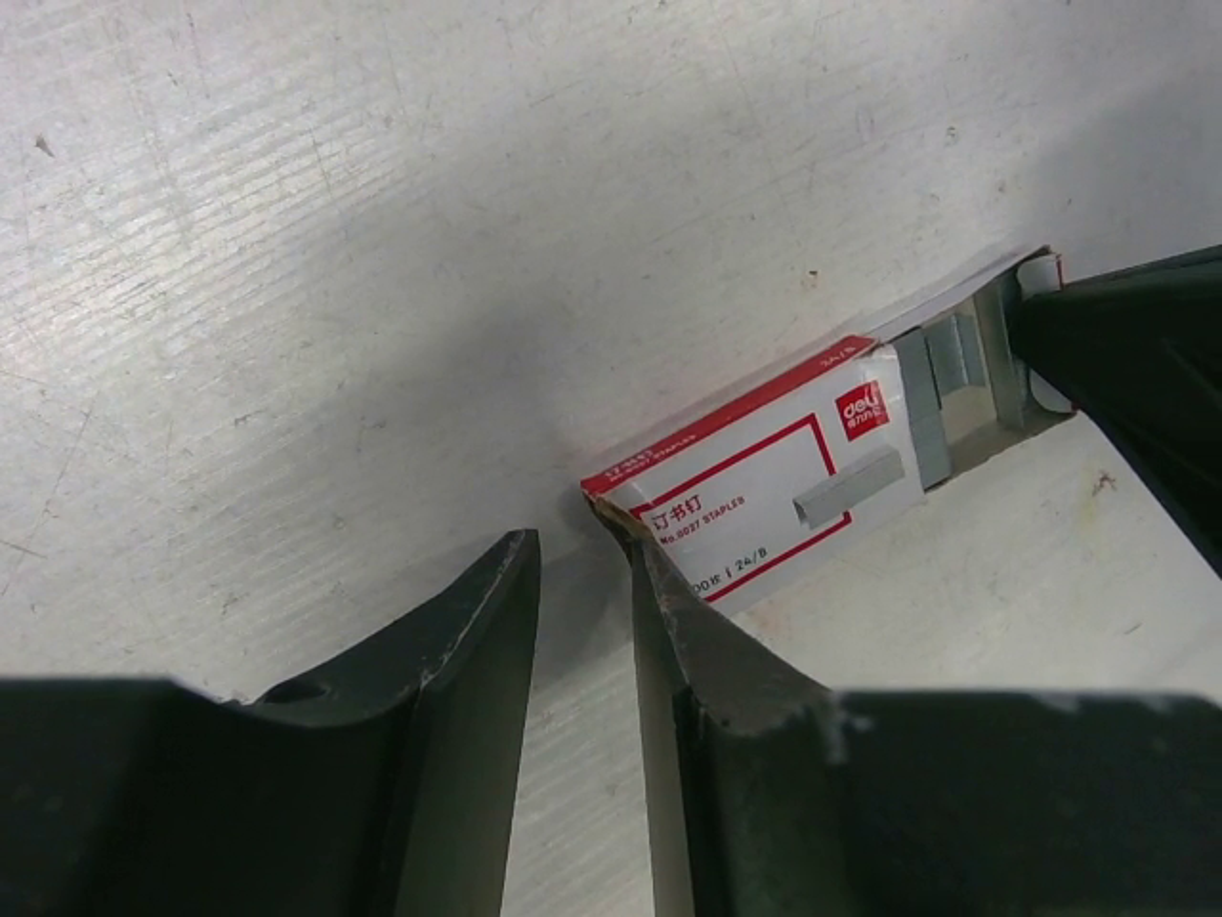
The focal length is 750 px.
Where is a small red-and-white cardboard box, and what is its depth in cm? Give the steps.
Location: (791, 469)
Endpoints: (798, 357), (893, 516)
Span in the image = √((893 - 798)² + (516 - 357)²) = 185 px
Physical span ≈ 3.9 cm
Depth = focal length · physical span / span in the image = 750 · 3.9 / 185 = 15.8 cm
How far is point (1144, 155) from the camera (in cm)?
16.8
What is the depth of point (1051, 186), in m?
0.16
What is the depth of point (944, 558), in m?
0.18
